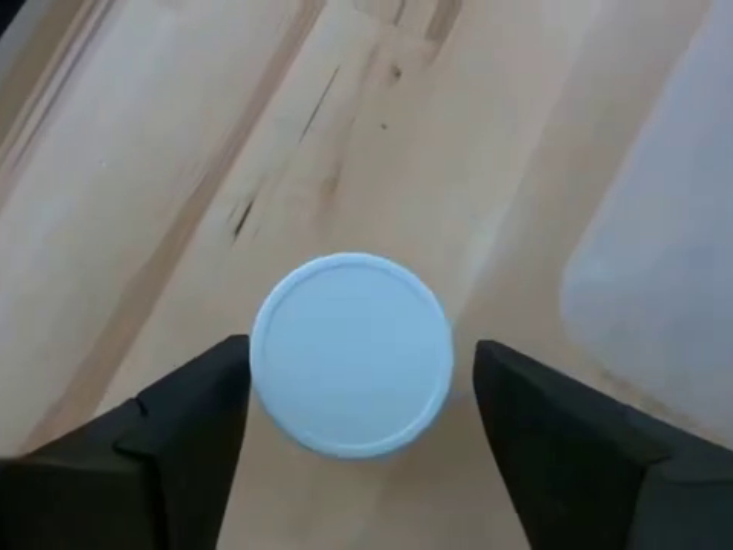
I'd like the distance from the camera to the bottle. Roughly is fine.
Answer:
3 inches
Tell me if the bottle would slide into a 3 inches opening without touching the sides. Answer yes or no.
Answer:
Yes
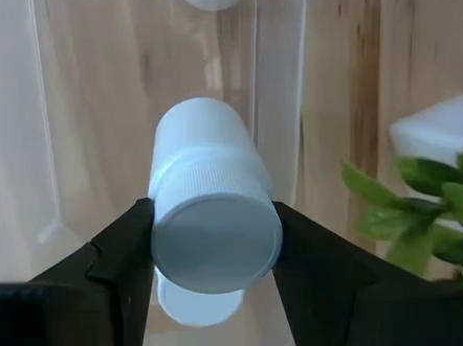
I'd like the distance from the camera to the white pill bottle. Roughly is fine.
Answer:
4 inches
Tell me if the white pill bottle would slide into a 3 inches opening without touching the sides. Answer yes or no.
Answer:
Yes
